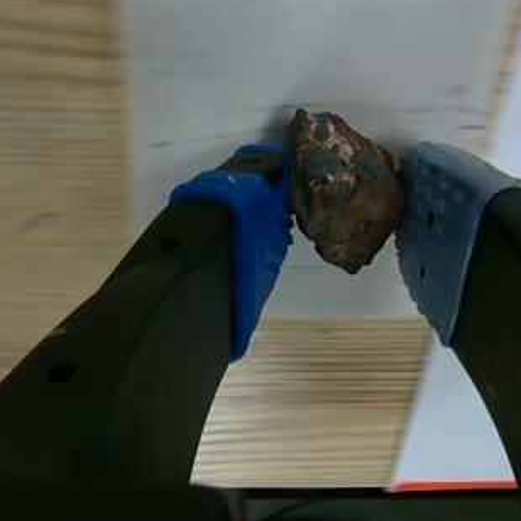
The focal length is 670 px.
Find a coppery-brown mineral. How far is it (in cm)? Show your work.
Position in the image: (342, 197)
Endpoints: (291, 191), (401, 191)
Size in the image = 401 - 291 = 110 px
Actual size ≈ 2.1 cm
Depth = focal length * actual size / size in the image = 670 * 2.1 / 110 = 12.8 cm
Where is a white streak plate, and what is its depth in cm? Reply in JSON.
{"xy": [300, 14], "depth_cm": 10.0}
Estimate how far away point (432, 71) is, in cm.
10.6
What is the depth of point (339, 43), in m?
0.103
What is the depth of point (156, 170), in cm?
11.4
